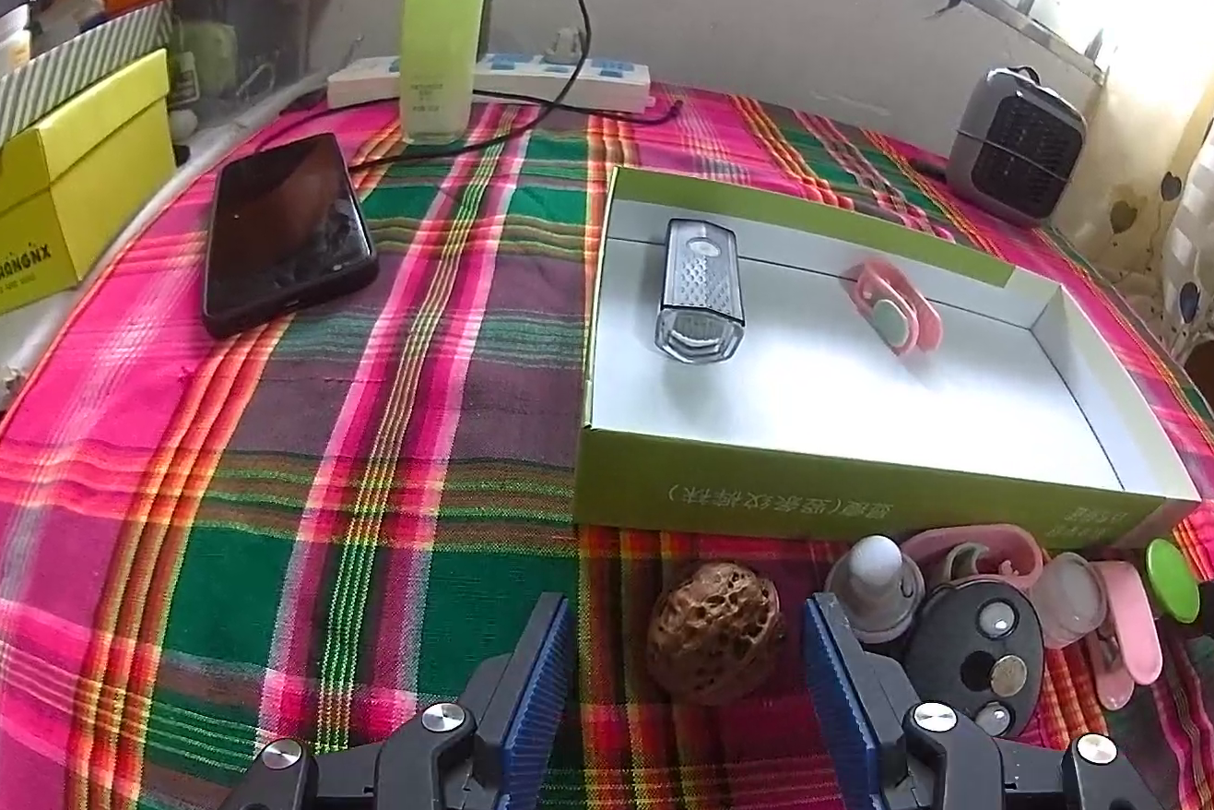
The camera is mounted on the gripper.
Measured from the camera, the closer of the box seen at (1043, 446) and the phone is the phone.
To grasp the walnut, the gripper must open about 2.7 cm.
